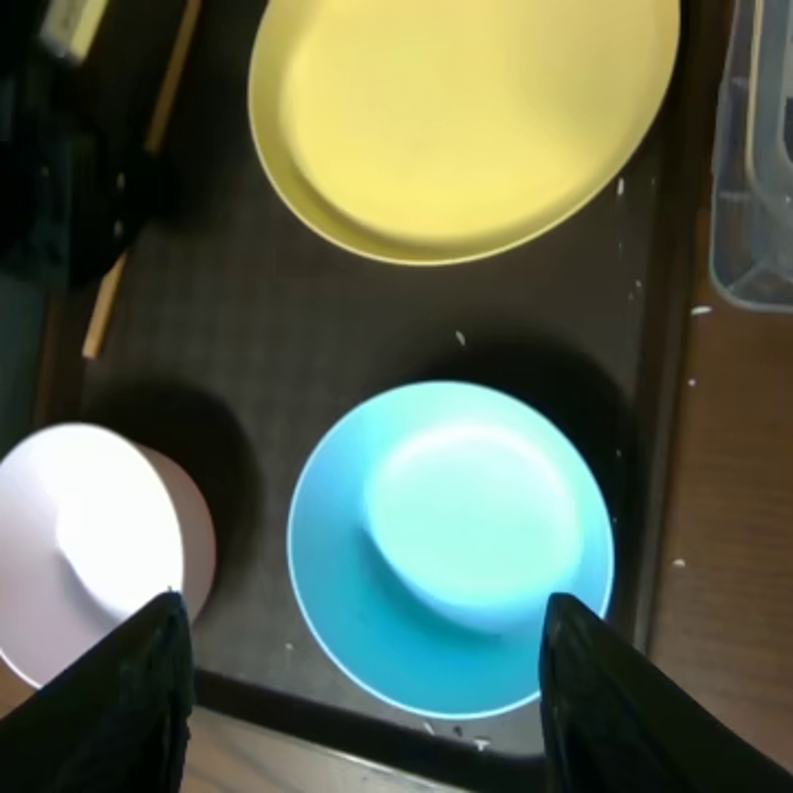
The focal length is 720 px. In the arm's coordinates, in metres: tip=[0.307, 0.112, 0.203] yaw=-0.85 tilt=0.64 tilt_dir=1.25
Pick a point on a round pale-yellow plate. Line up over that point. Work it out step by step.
Round pale-yellow plate: pixel (454, 113)
Spot straight below the gripper: (541, 537)
Offset right in the image ≈ -0.032 m
Offset up in the image ≈ 0.184 m
Image right, in the arm's axes = (cos(yaw), sin(yaw)) = (cos(-0.85), sin(-0.85)) = (0.660, -0.751)
Image up, in the arm's axes = (-sin(yaw), cos(yaw)) = (0.751, 0.660)
Move = offset right * image right + offset up * image up = -0.032 * (0.660, -0.751) + 0.184 * (0.751, 0.660) = (0.117, 0.145) m
Target = tip + move = (0.307, 0.112) + (0.117, 0.145) = (0.424, 0.257) m
Distance to move = sqrt(0.117^2 + 0.145^2) = 0.186 m
Lined up to begin with (within 0.02 m)? 0.186 >= 0.02, so no
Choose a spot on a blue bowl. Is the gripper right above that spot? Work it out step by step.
Blue bowl: pixel (448, 514)
Spot straight below the gripper: (541, 537)
Offset right in the image ≈ -0.038 m
Offset up in the image ≈ 0.008 m
Image right, in the arm's axes = (cos(yaw), sin(yaw)) = (cos(-0.85), sin(-0.85)) = (0.660, -0.751)
Image up, in the arm's axes = (-sin(yaw), cos(yaw)) = (0.751, 0.660)
Move = offset right * image right + offset up * image up = -0.038 * (0.660, -0.751) + 0.008 * (0.751, 0.660) = (-0.019, 0.034) m
Target = tip + move = (0.307, 0.112) + (-0.019, 0.034) = (0.288, 0.146) m
Distance to move = sqrt((-0.019)^2 + 0.034^2) = 0.039 m
Lined up (within 0.02 m)? 0.039 >= 0.02, so no
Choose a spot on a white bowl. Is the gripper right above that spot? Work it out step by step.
White bowl: pixel (91, 529)
Spot straight below the gripper: (541, 537)
Offset right in the image ≈ -0.221 m
Offset up in the image ≈ -0.003 m
Image right, in the arm's axes = (cos(yaw), sin(yaw)) = (cos(-0.85), sin(-0.85)) = (0.660, -0.751)
Image up, in the arm's axes = (-sin(yaw), cos(yaw)) = (0.751, 0.660)
Move = offset right * image right + offset up * image up = -0.221 * (0.660, -0.751) + (-0.003) * (0.751, 0.660) = (-0.148, 0.164) m
Target = tip + move = (0.307, 0.112) + (-0.148, 0.164) = (0.159, 0.276) m
Distance to move = sqrt((-0.148)^2 + 0.164^2) = 0.221 m
Lined up (within 0.02 m)? 0.221 >= 0.02, so no
